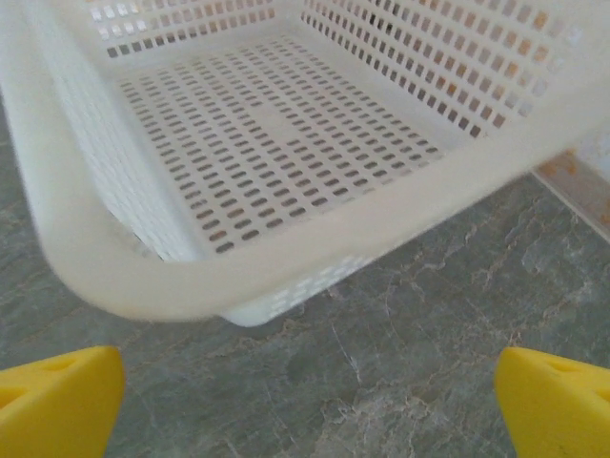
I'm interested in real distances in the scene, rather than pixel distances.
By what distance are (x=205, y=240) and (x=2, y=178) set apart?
6.20 inches

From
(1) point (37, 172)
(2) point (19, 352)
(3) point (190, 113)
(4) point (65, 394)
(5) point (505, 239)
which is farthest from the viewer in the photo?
(3) point (190, 113)

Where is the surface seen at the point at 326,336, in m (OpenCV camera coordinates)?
(0.008, 0.054, 0.181)

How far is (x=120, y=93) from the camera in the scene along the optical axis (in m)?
0.302

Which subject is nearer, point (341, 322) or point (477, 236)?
point (341, 322)

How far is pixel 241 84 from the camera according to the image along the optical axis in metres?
0.313

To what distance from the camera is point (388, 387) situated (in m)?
0.166

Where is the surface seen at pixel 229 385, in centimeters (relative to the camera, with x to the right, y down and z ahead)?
(-3.6, 7.2, 16.6)

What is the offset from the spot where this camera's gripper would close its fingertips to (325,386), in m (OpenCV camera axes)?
(0.007, 0.037, 0.073)

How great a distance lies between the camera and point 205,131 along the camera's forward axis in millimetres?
275

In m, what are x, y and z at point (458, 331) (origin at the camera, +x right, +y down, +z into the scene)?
(0.074, 0.052, 0.183)

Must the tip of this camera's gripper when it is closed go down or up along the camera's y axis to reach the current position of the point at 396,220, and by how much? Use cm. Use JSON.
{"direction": "up", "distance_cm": 3.6}

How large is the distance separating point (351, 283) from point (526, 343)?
90 millimetres

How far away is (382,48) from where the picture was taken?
29.6cm

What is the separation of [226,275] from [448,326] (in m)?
0.141

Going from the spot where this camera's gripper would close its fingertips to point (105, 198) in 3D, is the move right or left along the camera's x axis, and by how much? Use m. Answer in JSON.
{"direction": "left", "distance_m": 0.057}

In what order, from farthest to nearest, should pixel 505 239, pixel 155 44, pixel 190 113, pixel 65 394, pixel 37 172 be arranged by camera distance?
pixel 155 44 → pixel 190 113 → pixel 505 239 → pixel 37 172 → pixel 65 394

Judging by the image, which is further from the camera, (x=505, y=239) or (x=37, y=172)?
(x=505, y=239)

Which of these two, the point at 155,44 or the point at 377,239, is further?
the point at 155,44

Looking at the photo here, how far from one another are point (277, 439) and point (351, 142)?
0.189 m

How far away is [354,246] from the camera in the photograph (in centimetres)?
9.0

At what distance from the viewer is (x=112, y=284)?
79mm

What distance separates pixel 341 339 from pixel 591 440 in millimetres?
122

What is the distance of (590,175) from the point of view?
0.947 ft

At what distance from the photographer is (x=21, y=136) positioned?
11.1cm

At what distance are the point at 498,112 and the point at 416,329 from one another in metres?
0.144

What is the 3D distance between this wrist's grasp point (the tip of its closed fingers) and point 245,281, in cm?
3.0
